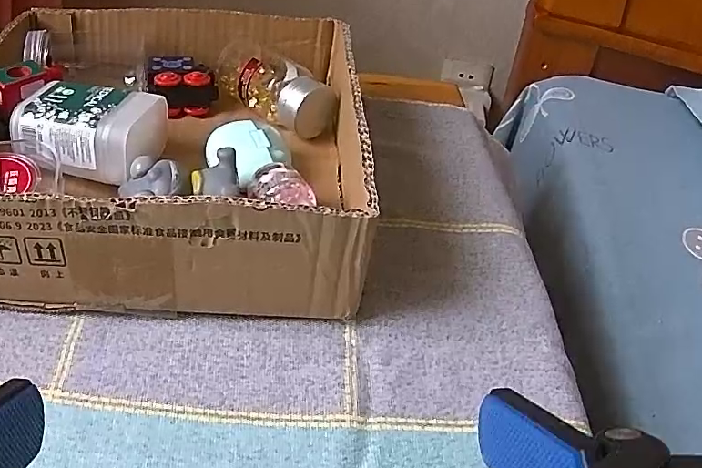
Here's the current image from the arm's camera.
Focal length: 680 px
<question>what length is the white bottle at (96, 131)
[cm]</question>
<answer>9.8 centimetres.</answer>
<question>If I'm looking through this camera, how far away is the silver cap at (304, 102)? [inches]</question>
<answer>17.8 inches.</answer>
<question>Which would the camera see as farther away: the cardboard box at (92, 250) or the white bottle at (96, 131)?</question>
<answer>The white bottle.</answer>
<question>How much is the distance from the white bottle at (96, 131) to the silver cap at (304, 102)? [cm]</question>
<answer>14.4 centimetres.</answer>
